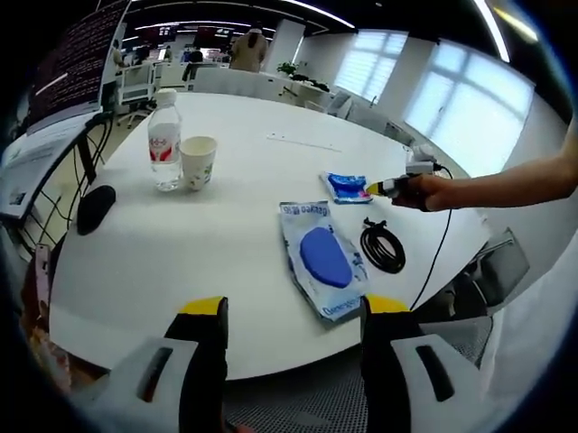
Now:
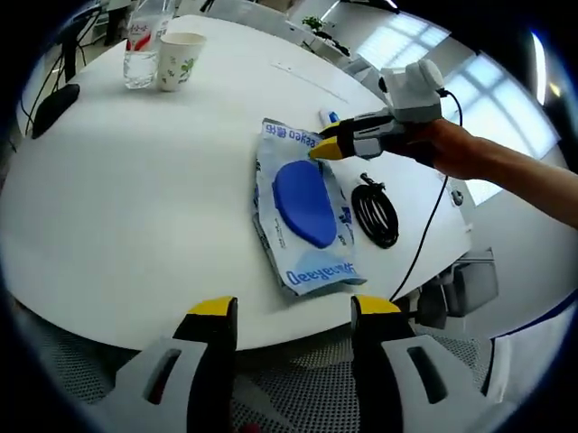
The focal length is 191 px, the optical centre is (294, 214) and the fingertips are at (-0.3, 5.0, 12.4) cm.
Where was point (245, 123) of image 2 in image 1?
[266, 207]
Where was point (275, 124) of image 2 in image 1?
[290, 205]
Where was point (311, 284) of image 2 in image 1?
[340, 312]
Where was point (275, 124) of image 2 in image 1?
[289, 205]
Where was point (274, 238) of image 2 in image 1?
[309, 289]
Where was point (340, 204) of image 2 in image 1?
[352, 251]
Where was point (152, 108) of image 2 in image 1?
[186, 207]
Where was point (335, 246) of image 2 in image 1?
[353, 284]
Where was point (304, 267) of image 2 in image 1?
[334, 303]
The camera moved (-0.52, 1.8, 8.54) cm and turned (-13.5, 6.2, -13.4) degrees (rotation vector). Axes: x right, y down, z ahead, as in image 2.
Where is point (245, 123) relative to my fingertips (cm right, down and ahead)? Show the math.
In image 1: (266, 207)
Lens distortion: too large to triangulate
Estimated depth ≈ 22.8 cm
Right of the camera ≈ -6.6 cm
Down from the camera ≈ -12.2 cm
Offset = (right, down, depth) - fingertips = (-6.6, -12.2, 22.8) - (-0.3, 5.0, 12.4) = (-6.3, -17.2, 10.4) cm
Would closing now pinch that exact spot? no
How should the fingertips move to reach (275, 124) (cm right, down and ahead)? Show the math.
In image 1: (290, 205)
Lens distortion: too large to triangulate
Estimated depth ≈ 22.4 cm
Right of the camera ≈ -2.4 cm
Down from the camera ≈ -11.5 cm
Offset = (right, down, depth) - fingertips = (-2.4, -11.5, 22.4) - (-0.3, 5.0, 12.4) = (-2.1, -16.5, 10.0) cm
Would closing now pinch that exact spot? no
